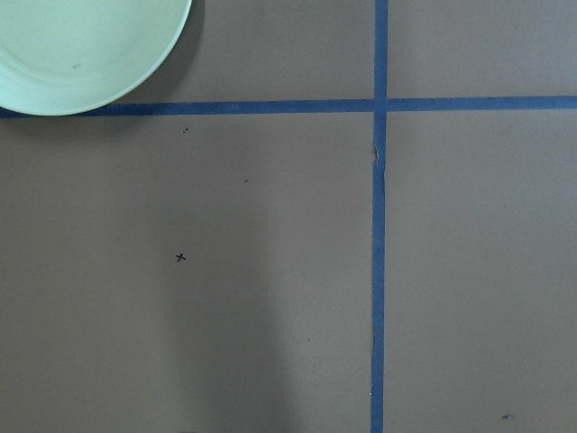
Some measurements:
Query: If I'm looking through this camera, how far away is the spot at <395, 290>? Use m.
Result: The image puts the spot at <395, 290> at a depth of 0.349 m.
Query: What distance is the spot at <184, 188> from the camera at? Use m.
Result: The camera's distance to the spot at <184, 188> comes out to 0.350 m.
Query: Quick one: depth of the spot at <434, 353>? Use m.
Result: The spot at <434, 353> has a depth from the camera of 0.351 m.
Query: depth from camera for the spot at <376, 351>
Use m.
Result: The spot at <376, 351> appears at a camera distance of 0.353 m.
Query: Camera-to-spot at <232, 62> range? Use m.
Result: As far as I can tell, the spot at <232, 62> is 0.341 m from the camera.
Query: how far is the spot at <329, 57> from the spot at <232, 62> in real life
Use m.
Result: The direct distance between the spot at <232, 62> and the spot at <329, 57> works out to 0.079 m.
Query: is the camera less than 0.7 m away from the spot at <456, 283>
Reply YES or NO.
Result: YES
